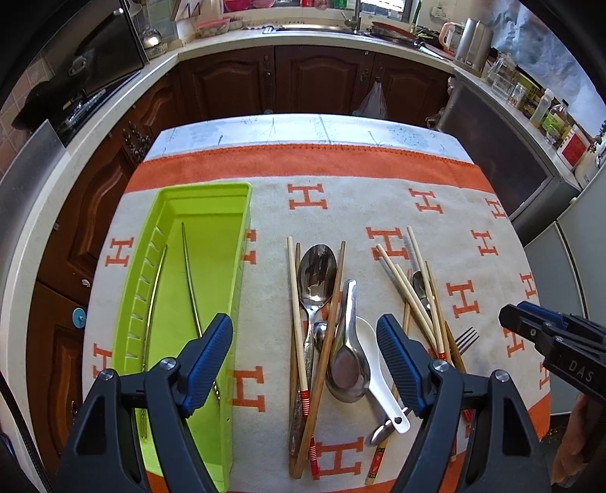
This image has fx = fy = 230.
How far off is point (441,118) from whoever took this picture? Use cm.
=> 75.7 centimeters
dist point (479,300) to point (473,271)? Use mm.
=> 41 millimeters
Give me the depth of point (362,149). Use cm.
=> 33.8 centimeters
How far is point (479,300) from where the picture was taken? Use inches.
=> 9.1 inches
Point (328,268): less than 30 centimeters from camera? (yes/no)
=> yes
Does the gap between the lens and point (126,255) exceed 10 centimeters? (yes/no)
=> yes
